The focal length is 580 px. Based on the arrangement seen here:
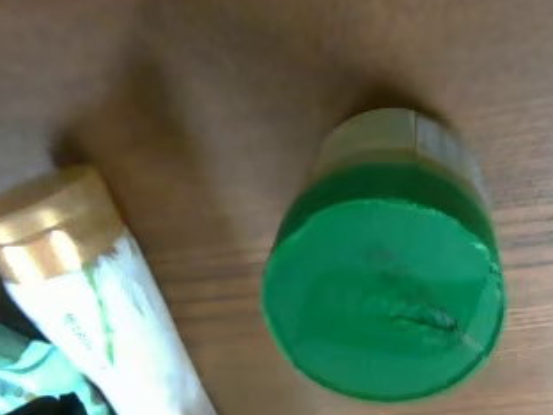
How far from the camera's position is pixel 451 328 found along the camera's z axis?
148mm

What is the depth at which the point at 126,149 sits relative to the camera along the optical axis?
0.803 feet

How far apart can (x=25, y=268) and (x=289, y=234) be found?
0.118 m

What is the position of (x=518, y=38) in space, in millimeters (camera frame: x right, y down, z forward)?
(84, -59, 192)

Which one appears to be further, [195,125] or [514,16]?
[195,125]

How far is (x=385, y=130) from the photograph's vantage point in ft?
0.595

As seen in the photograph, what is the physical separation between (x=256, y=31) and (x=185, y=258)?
0.104m

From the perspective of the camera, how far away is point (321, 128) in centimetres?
22.2

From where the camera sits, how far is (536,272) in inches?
8.88

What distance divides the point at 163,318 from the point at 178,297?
0.019 metres

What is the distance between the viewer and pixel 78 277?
0.220 meters

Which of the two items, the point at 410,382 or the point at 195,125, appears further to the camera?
the point at 195,125

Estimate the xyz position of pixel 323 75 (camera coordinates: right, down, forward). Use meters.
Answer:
(0.018, -0.049, 0.213)

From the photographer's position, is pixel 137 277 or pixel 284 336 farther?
pixel 137 277

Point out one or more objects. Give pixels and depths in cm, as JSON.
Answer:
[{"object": "green-lidded jar", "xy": [385, 277], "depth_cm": 14.7}]

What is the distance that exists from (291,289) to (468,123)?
101mm

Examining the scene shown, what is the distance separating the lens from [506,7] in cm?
18.9

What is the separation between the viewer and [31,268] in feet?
0.721
